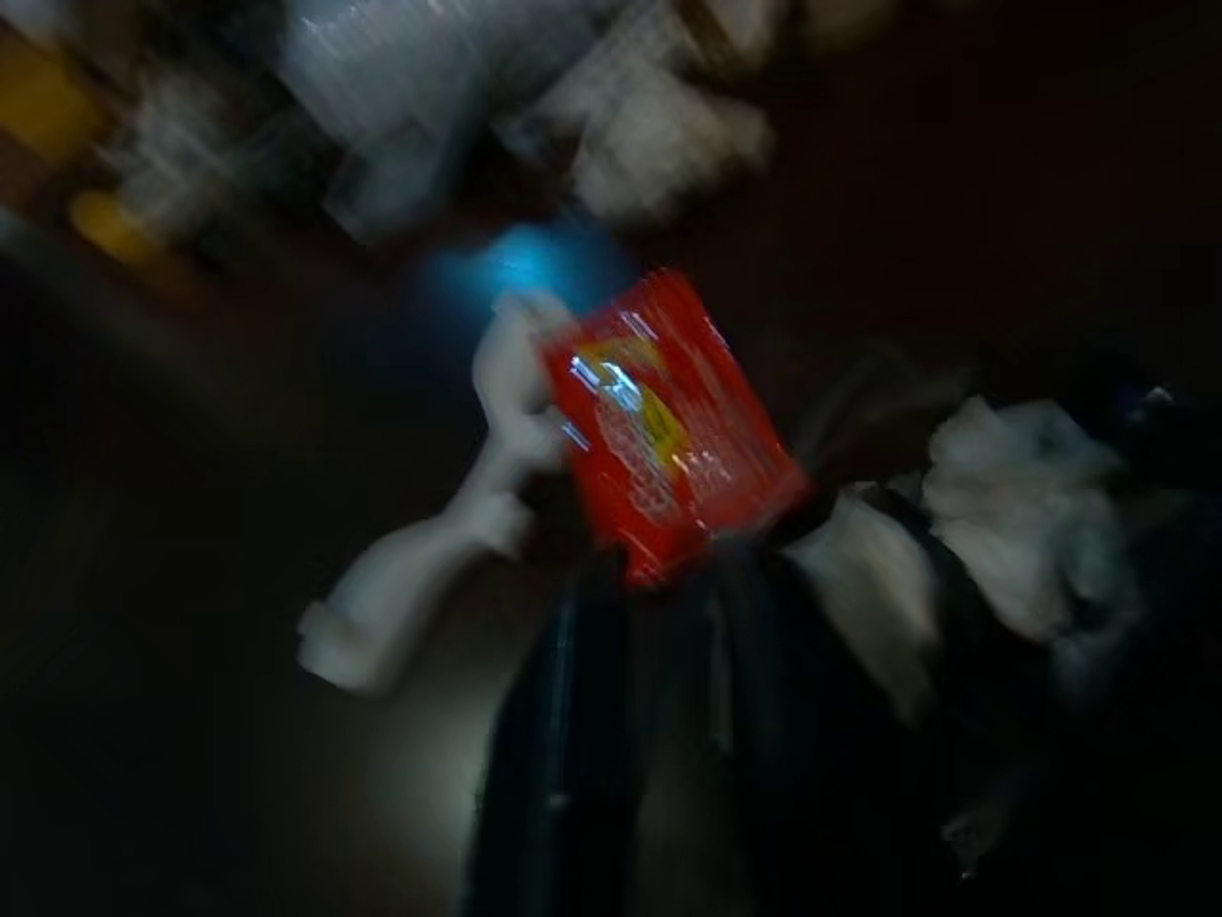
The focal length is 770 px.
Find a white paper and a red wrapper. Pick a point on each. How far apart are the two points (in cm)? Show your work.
White paper: pixel (1012, 505), depth ≈ 12.8 cm
Red wrapper: pixel (669, 430), depth ≈ 17.9 cm
Offset in the image plane ≈ 5.5 cm
Depth offset = 17.9 - 12.8 = 5.1 cm
Distance = √(offset in the image plane² + depth offset²) = √(5.5² + 5.1²) = 7.5 cm
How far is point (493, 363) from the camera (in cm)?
20.9
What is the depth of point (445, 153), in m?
0.28
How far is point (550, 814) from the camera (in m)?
0.07
